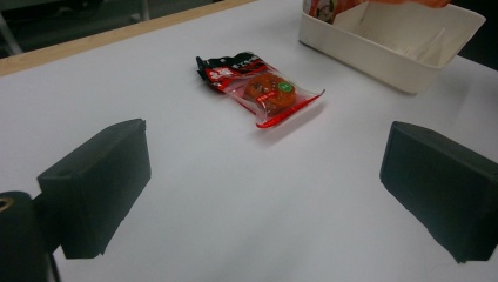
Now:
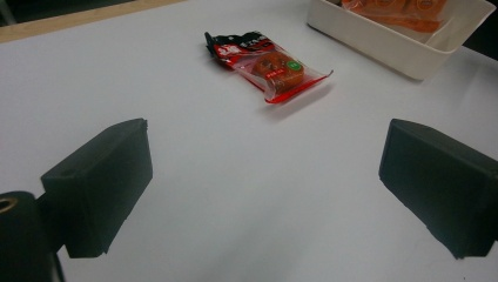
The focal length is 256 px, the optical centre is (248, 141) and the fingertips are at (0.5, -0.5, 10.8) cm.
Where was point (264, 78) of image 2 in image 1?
[255, 102]
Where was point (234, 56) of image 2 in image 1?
[225, 80]
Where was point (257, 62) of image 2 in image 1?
[248, 85]
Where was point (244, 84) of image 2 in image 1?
[236, 107]
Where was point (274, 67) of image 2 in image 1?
[265, 90]
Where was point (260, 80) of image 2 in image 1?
[251, 104]
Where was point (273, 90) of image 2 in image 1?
[265, 113]
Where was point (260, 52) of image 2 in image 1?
[251, 74]
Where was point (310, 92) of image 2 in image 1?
[303, 112]
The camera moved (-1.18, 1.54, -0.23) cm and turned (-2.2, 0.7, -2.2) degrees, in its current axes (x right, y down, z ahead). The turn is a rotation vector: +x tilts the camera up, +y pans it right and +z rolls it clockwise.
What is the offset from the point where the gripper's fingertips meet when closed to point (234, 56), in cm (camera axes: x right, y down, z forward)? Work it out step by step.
Same point in image 1: (225, 80)
Lens distortion: small, but the point shifts too little to triangulate reliably
Depth ≈ 32.0 cm
Right of the camera = (x − centre x) × depth ÷ focal length = (234 − 248) × 32.0 ÷ 256 = -1.8 cm
Down from the camera = (y − centre y) × depth ÷ focal length = (56 − 141) × 32.0 ÷ 256 = -10.6 cm
From the fingertips = (right, down, depth) − fingertips = (-1.8, -10.6, 32.0) − (0.5, -0.5, 10.8) = (-2.3, -10.1, 21.2) cm
Between the fingers? no
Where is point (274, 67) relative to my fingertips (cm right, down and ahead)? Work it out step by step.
Same point in image 1: (265, 90)
Lens distortion: small
With the camera's turn undone = (265, 90) rotated by (2.2, -0.7, 2.2) degrees = (264, 80)
Shift in y = 80 − 67 = 13 px
Pixels from centre = 80 − 141 = -61 px
Depth = (focal length × move down − pixels from centre × move ahead) ÷ shift = (256 × 1.54 − (-61) × (-0.23)) ÷ 13 = (394.24 − 14.03) ÷ 13 = 380.21 ÷ 13 = 29.2 cm
Right of the camera = (x − centre x) × depth ÷ focal length = (274 − 248) × 29.2 ÷ 256 = 3.0 cm
Down from the camera = (y − centre y) × depth ÷ focal length = (67 − 141) × 29.2 ÷ 256 = -8.4 cm
From the fingertips = (right, down, depth) − fingertips = (3.0, -8.4, 29.2) − (0.5, -0.5, 10.8) = (2.5, -7.9, 18.4) cm
Between the fingers? no
